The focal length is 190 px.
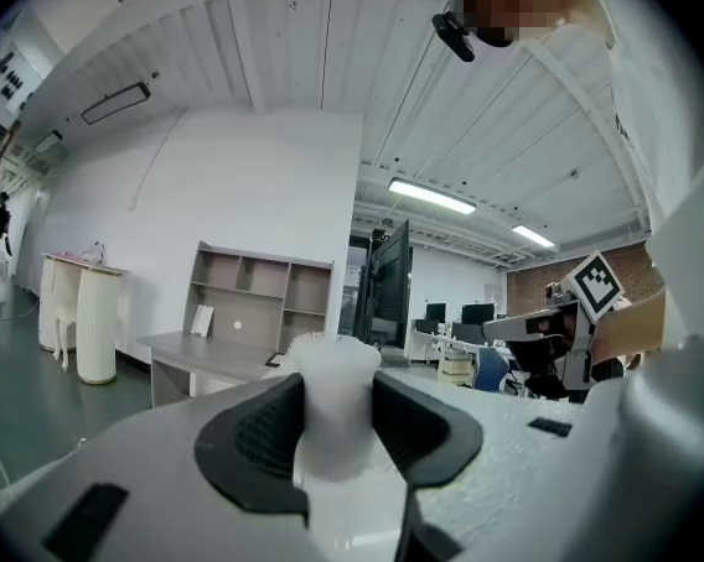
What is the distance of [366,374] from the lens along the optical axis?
87 millimetres

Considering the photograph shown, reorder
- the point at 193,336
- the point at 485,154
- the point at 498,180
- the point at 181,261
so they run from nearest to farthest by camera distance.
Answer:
the point at 193,336 → the point at 181,261 → the point at 485,154 → the point at 498,180

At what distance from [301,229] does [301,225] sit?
0.093 ft

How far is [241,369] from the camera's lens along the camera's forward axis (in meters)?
0.671

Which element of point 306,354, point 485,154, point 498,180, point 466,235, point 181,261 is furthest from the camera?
point 466,235

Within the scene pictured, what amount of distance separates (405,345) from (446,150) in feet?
12.162

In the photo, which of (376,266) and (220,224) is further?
(376,266)

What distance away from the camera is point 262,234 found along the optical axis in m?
1.181

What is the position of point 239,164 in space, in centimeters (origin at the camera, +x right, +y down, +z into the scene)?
(-88.7, -95.6, 121.2)

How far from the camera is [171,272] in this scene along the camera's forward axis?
3.320 ft

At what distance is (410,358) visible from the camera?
4021 millimetres

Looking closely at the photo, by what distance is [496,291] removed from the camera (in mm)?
4560

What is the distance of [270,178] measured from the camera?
124.4 centimetres

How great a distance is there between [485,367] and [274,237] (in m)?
1.985

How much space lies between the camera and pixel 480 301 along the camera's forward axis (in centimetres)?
440.9

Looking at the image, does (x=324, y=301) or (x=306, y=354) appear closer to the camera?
(x=306, y=354)

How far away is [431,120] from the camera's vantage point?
1.475 m

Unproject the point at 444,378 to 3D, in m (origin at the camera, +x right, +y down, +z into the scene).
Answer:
(1.520, 1.570, 2.706)

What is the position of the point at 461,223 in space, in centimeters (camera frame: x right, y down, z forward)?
(211.9, -110.4, 328.8)

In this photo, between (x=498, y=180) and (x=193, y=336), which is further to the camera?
(x=498, y=180)

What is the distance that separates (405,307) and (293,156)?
56.66 inches

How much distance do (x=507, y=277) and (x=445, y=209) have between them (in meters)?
3.452

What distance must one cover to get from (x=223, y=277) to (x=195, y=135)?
4.983 feet
